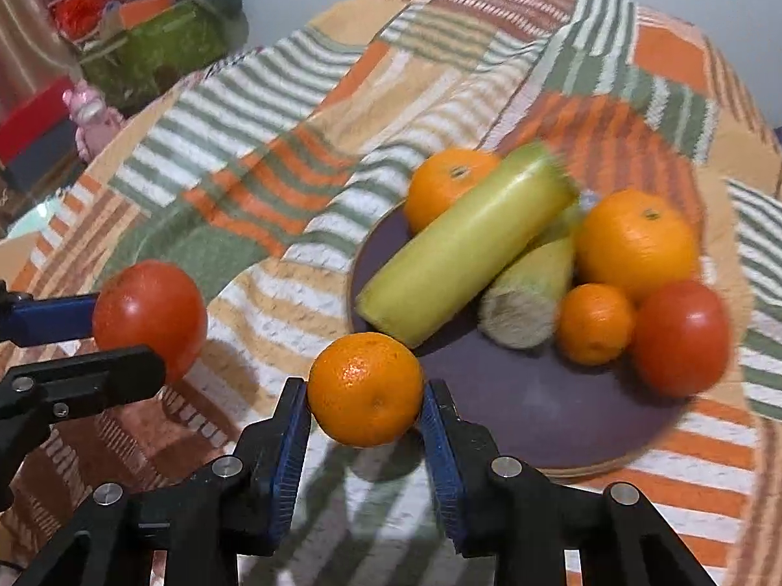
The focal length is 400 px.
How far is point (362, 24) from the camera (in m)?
0.41
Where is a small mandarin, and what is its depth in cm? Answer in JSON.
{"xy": [365, 389], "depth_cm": 10.3}
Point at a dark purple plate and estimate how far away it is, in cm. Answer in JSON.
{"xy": [541, 417], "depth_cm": 15.4}
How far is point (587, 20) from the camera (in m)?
0.39
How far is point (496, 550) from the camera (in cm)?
6.4
